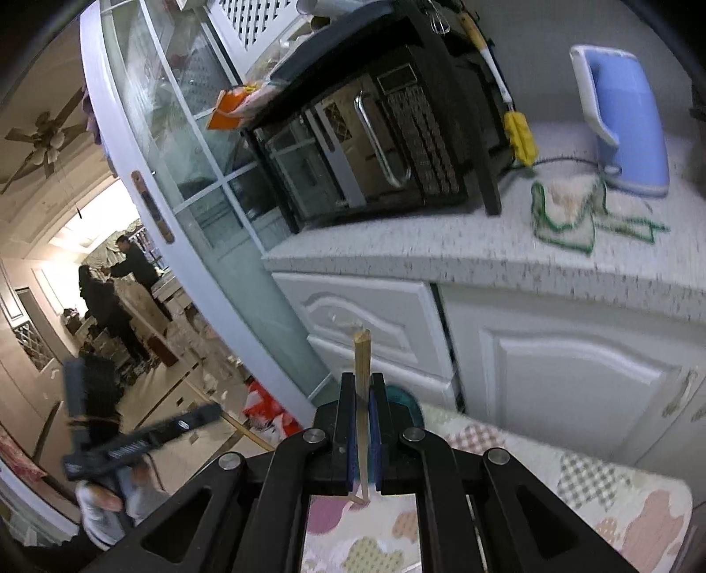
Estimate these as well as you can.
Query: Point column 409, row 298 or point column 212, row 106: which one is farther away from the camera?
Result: Point column 212, row 106 is the more distant one.
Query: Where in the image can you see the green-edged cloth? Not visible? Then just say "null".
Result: column 569, row 212
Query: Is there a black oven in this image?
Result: yes
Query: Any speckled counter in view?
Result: yes
